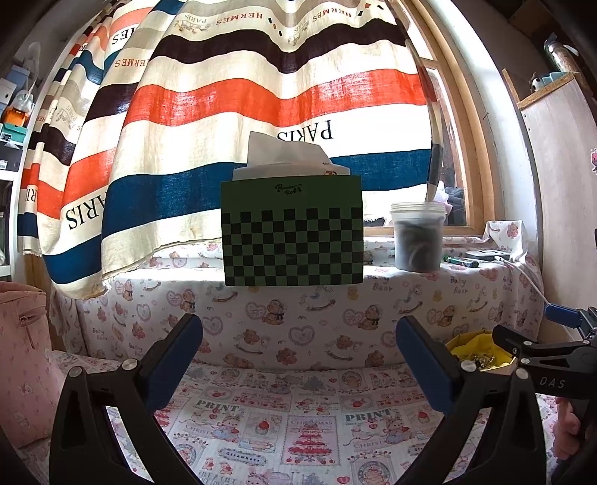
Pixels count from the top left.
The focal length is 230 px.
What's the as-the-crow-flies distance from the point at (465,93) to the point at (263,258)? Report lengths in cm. Approximately 65.5 centimetres
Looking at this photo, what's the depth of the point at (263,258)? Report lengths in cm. Approximately 27.0 centimetres
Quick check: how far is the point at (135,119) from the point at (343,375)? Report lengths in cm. Approximately 44.5 centimetres
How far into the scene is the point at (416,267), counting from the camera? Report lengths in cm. Approximately 30.3 centimetres
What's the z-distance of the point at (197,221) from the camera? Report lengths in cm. Approximately 29.2 centimetres
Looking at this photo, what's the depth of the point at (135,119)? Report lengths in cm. Approximately 20.3 centimetres
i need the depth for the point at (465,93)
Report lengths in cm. Approximately 37.6 centimetres
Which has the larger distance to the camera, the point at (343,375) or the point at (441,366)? The point at (343,375)
